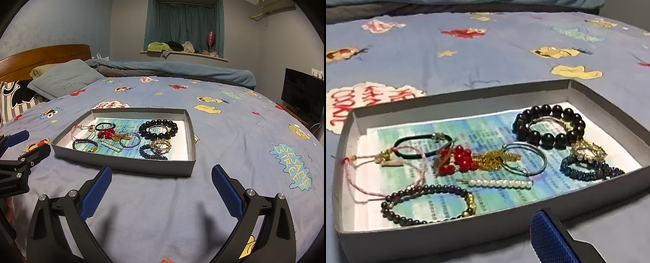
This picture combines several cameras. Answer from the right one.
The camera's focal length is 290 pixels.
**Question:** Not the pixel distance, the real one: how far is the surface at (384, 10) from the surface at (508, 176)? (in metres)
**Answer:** They're about 1.002 metres apart.

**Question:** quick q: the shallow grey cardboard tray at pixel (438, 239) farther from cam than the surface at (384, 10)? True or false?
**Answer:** False.

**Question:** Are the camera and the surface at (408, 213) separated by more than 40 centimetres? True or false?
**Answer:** False.

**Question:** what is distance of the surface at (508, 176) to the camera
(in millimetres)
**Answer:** Roughly 266 millimetres from the viewpoint.

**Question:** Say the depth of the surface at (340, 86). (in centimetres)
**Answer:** Close to 43.5 centimetres.

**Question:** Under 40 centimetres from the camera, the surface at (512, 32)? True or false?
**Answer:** False.

